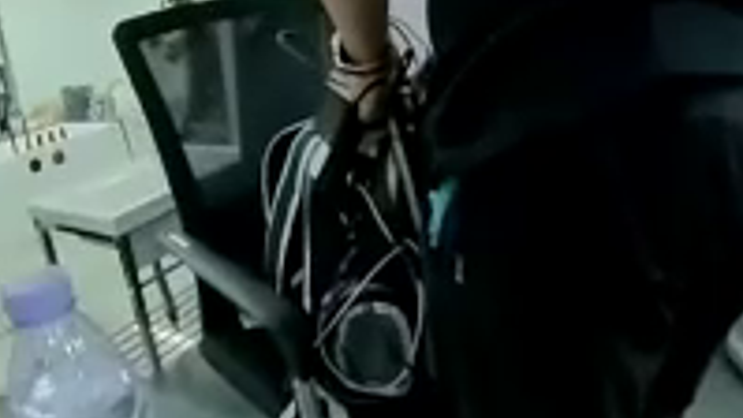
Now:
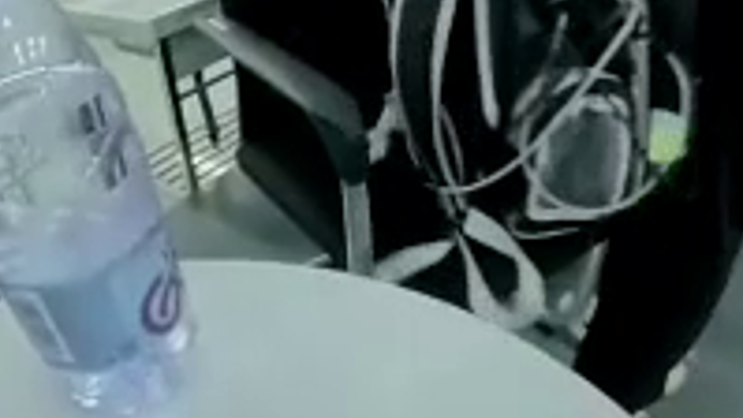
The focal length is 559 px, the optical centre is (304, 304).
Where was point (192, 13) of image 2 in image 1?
[151, 215]
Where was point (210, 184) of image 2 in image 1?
[172, 364]
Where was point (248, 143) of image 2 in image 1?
[208, 335]
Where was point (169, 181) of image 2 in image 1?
[132, 360]
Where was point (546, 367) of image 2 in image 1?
out of view
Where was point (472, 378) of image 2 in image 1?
out of view
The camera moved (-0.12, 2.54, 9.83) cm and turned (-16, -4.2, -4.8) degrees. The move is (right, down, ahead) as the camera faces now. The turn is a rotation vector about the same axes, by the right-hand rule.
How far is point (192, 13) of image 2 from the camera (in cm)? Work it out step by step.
Same point in image 1: (151, 215)
Lens distortion: too large to triangulate
Depth by eye ≈ 127.6 cm
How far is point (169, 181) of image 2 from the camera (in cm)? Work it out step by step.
Same point in image 1: (132, 360)
Lens distortion: small
With the camera's turn undone = (132, 360) rotated by (16, 4.2, 4.8) degrees = (177, 190)
Disparity in y = 190 − 181 = 9 px, too small to triangulate
Depth by eye ≈ 167.4 cm
